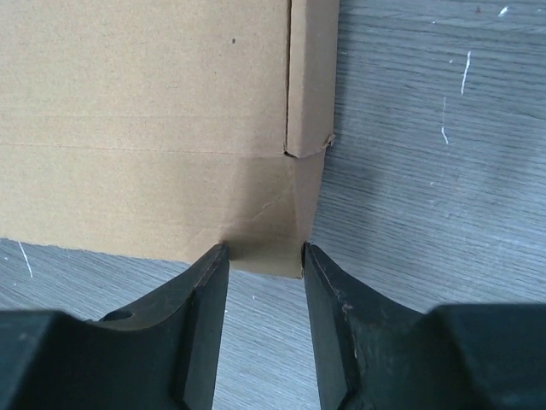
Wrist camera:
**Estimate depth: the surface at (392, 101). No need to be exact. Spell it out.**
Fifteen centimetres

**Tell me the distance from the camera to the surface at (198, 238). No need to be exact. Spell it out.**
Fifteen centimetres

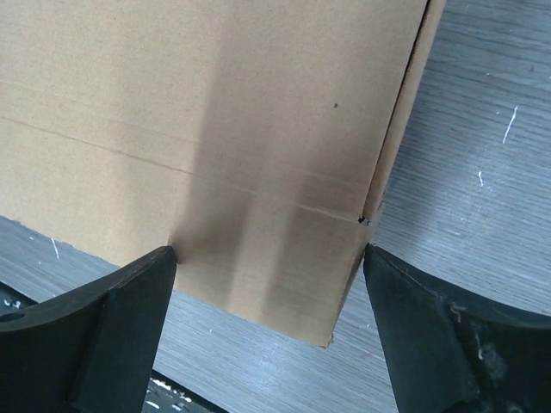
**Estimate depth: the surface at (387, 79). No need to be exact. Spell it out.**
Eleven centimetres

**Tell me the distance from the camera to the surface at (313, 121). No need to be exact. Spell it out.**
Twelve centimetres

